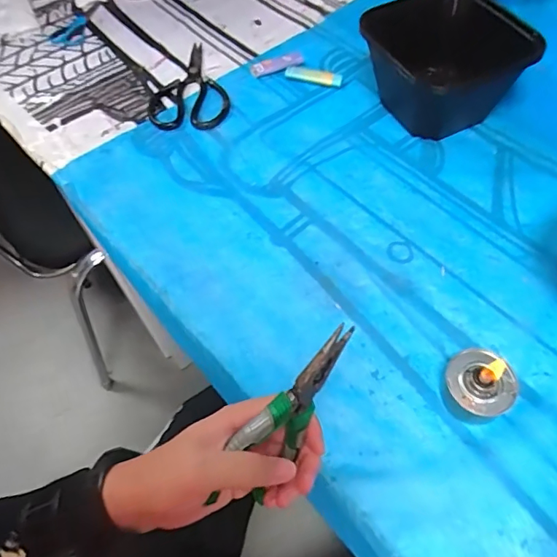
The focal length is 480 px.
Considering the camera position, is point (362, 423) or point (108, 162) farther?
point (108, 162)

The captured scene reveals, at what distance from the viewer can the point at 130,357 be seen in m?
1.36

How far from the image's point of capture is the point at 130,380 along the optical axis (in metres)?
1.35

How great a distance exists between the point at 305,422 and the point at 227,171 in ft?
1.21

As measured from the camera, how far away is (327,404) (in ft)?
1.48

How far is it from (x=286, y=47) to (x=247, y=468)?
0.68 metres

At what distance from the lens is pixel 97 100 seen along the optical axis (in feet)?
2.41

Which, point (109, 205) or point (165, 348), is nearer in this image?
point (109, 205)

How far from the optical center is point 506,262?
518 mm

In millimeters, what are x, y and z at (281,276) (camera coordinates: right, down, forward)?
(3, -2, 523)

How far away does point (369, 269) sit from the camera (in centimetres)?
52.9

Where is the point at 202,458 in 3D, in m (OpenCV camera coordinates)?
(-0.051, 0.122, 0.334)

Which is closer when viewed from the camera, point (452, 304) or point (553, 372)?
point (553, 372)

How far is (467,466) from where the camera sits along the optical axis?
1.339 feet

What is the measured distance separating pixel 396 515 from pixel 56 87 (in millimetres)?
760

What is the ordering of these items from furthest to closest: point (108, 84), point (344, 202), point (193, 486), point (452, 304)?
1. point (108, 84)
2. point (344, 202)
3. point (452, 304)
4. point (193, 486)

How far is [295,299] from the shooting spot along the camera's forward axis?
1.652 feet

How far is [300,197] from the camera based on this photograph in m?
0.60

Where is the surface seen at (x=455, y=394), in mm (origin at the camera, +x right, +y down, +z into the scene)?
(156, 102, 418)

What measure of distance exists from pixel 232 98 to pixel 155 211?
0.23 m

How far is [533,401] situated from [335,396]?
0.595 feet

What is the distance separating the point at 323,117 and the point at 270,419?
0.47 meters

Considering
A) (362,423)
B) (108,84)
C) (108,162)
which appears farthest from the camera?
(108,84)
